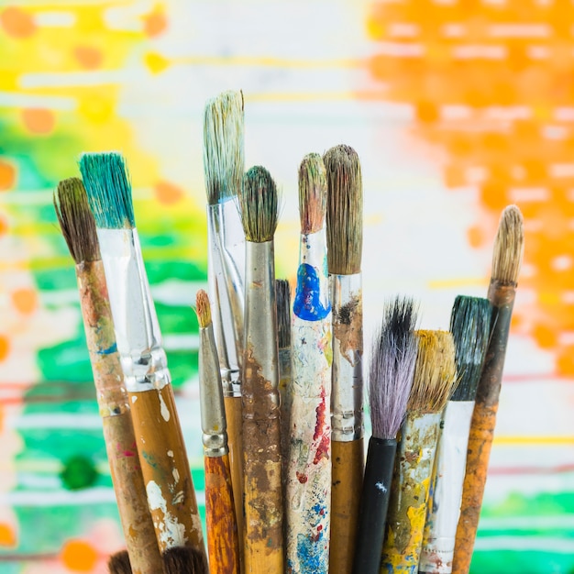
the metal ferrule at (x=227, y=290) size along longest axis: 5 centimetres
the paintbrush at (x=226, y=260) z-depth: 26 centimetres
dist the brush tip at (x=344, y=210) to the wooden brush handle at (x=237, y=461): 7 centimetres
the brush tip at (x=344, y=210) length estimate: 3 centimetres
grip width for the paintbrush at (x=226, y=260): 1 centimetre
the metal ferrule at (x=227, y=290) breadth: 1 centimetre
